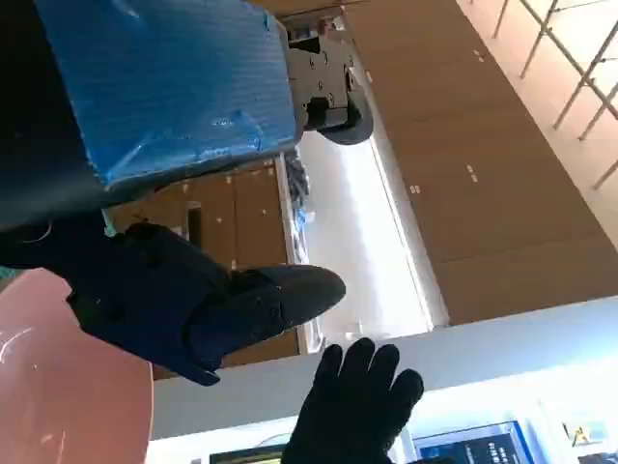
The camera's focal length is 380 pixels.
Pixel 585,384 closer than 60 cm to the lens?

no

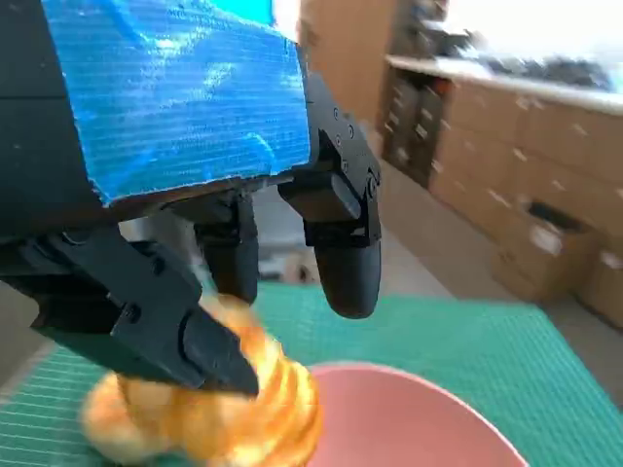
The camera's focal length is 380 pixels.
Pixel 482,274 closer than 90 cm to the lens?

no

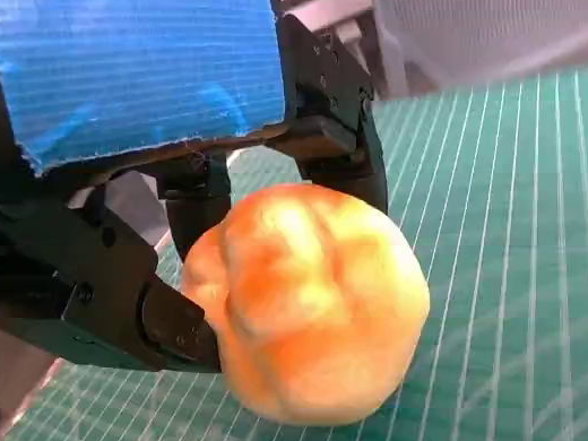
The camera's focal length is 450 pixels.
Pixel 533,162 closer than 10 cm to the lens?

no

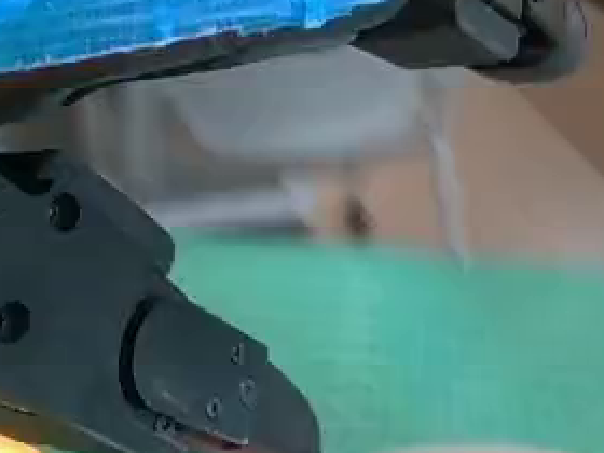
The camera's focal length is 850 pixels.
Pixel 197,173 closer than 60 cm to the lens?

no

